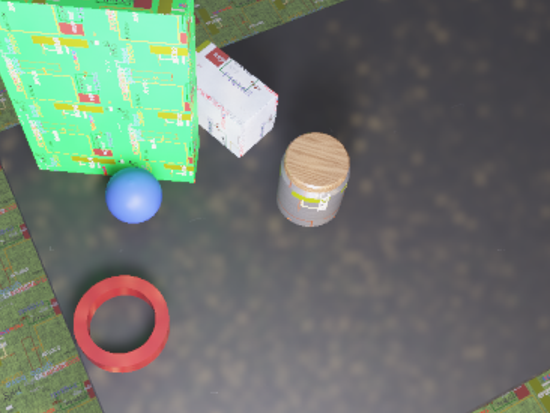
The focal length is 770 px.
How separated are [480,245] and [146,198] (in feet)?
1.33

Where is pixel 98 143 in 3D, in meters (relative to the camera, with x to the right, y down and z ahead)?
(-0.205, -0.073, 0.884)

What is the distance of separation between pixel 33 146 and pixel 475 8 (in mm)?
649

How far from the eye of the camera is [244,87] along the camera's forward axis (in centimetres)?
93.6

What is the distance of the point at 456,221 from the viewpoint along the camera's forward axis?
956mm

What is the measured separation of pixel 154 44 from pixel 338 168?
261 mm

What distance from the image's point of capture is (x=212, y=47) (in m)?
0.96

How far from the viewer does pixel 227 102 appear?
925mm

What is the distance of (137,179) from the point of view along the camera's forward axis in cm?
87.8

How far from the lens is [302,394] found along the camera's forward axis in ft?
2.78

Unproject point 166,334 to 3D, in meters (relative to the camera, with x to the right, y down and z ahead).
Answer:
(-0.120, 0.140, 0.842)

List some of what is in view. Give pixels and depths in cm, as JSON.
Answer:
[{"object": "ball", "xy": [132, 194], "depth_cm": 87.2}, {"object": "jar", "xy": [313, 179], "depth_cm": 85.4}, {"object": "box", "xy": [232, 99], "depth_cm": 92.7}]

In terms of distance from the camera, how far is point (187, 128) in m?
0.84

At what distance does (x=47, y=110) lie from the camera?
2.713ft

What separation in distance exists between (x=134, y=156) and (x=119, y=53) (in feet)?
0.65
